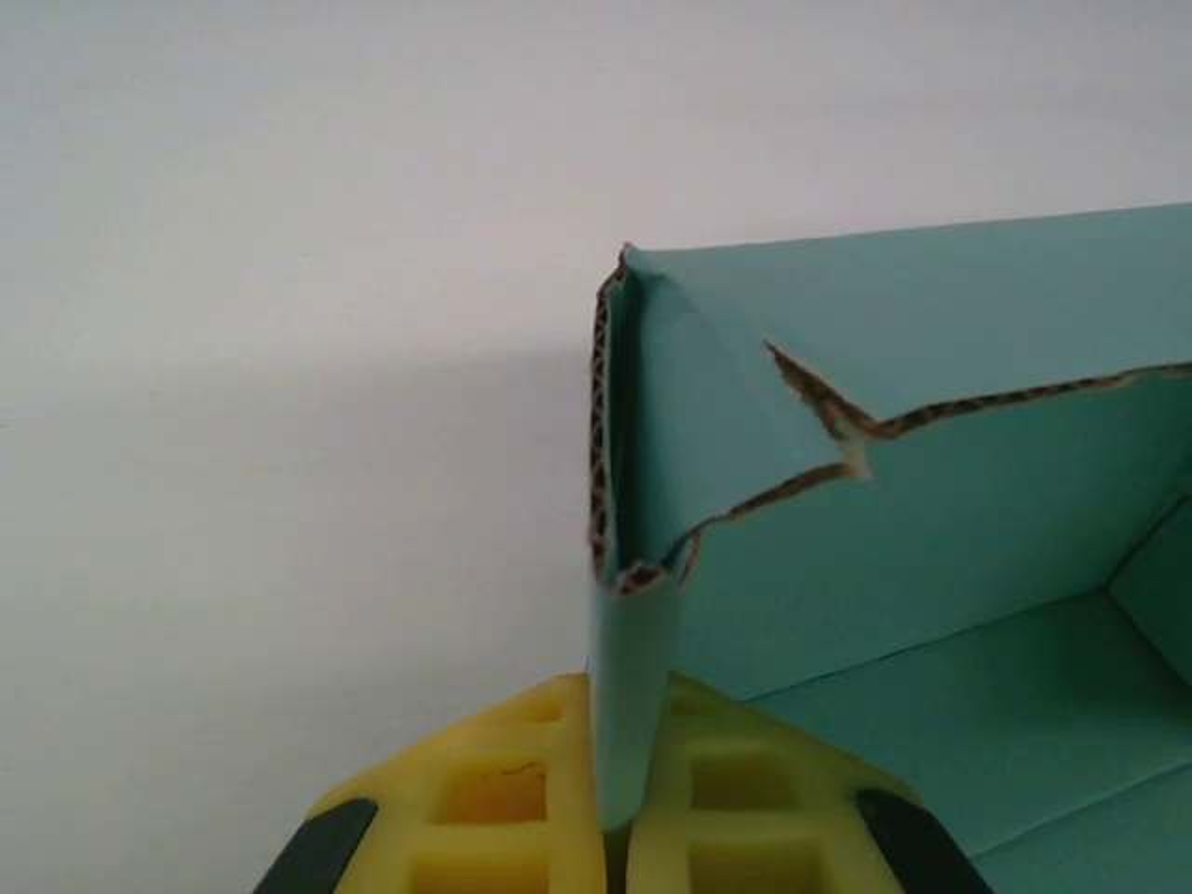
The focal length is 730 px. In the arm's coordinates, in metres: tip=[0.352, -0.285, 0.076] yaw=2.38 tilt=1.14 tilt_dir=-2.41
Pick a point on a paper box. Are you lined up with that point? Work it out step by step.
Paper box: pixel (934, 503)
Going straight down, the gripper lands at: (552, 825)
Error right in the picture ≈ 0.062 m
Error up in the picture ≈ 0.044 m
Picture right, in the arm's axes = (cos(yaw), sin(yaw)) = (cos(2.38), sin(2.38)) = (-0.724, 0.690)
Picture up, in the arm's axes = (-sin(yaw), cos(yaw)) = (-0.690, -0.724)
Move = error right * picture right + error up * picture up = 0.062 * (-0.724, 0.690) + 0.044 * (-0.690, -0.724) = (-0.075, 0.011) m
Goal = tip + move = (0.352, -0.285) + (-0.075, 0.011) = (0.277, -0.274) m
Distance to move = sqrt((-0.075)^2 + 0.011^2) = 0.076 m
Lined up (within 0.02 m)? 0.076 >= 0.02, so no
